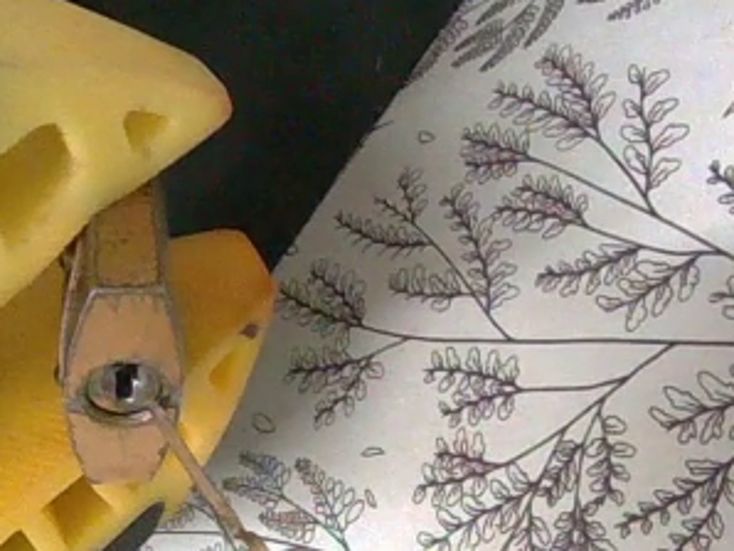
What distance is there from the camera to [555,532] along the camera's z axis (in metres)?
0.145

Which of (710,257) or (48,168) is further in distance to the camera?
(710,257)

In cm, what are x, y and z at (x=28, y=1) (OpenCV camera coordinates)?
(-3.7, -3.0, 10.0)

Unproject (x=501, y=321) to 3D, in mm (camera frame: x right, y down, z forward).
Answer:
(22, 7, 162)

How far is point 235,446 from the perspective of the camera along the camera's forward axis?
19.5 centimetres

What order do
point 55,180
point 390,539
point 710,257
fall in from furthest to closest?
point 390,539
point 710,257
point 55,180

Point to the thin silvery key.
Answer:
(225, 512)

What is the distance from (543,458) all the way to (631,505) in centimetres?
1.6

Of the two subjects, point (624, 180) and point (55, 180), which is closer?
point (55, 180)

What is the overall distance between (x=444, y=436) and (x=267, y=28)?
0.077 metres

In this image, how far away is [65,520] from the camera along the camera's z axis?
0.116 metres

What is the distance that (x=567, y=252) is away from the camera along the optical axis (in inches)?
6.23

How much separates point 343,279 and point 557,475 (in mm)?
61

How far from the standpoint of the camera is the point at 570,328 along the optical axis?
0.154m

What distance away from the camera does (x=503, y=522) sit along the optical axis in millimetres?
151

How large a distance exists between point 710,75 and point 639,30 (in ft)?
0.055

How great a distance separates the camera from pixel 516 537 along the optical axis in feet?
0.488

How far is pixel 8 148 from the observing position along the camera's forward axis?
94mm
